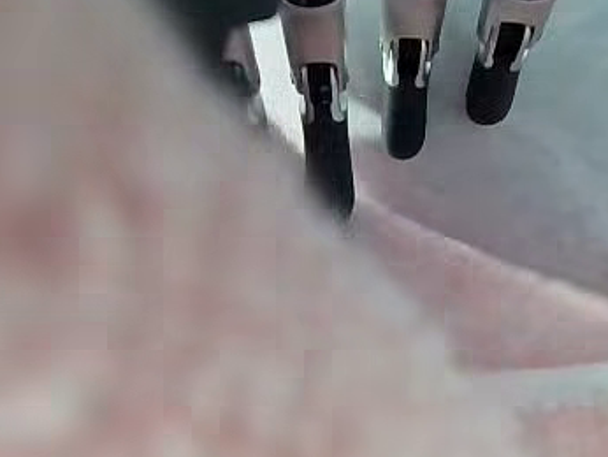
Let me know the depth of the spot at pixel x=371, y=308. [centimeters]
approx. 9.6 cm
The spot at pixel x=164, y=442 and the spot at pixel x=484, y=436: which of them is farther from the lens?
the spot at pixel x=484, y=436
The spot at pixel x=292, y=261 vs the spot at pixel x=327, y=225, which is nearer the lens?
the spot at pixel x=292, y=261
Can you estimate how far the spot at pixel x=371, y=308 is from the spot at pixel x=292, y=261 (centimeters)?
approx. 2.9 cm
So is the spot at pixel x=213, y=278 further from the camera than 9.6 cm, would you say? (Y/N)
N
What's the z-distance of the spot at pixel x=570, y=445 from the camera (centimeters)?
approx. 10.8 cm
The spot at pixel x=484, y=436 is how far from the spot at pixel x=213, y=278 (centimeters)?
approx. 6.9 cm
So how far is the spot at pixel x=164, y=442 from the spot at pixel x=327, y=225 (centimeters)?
approx. 5.1 cm
